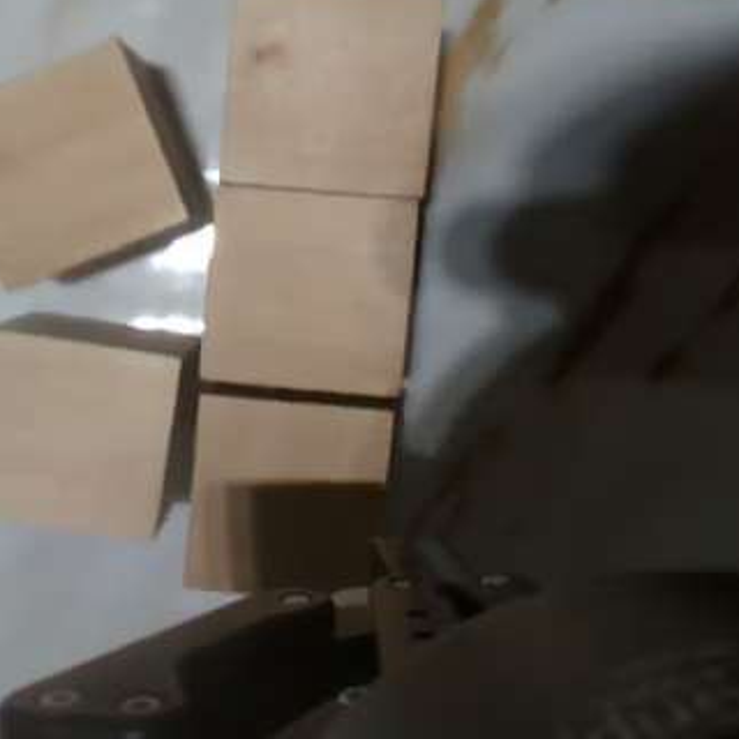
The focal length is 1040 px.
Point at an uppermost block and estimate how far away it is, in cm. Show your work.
Pixel: (336, 49)
Opposite edges: (229, 81), (434, 98)
Size in pixels = √((434 - 229)² + (98 - 81)²) = 206 px
Actual size ≈ 4.9 cm
Distance = focal length × actual size / size in pixels = 1040 × 4.9 / 206 = 24.7 cm
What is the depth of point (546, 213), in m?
0.293
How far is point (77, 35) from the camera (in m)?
0.299
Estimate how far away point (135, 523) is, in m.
0.259
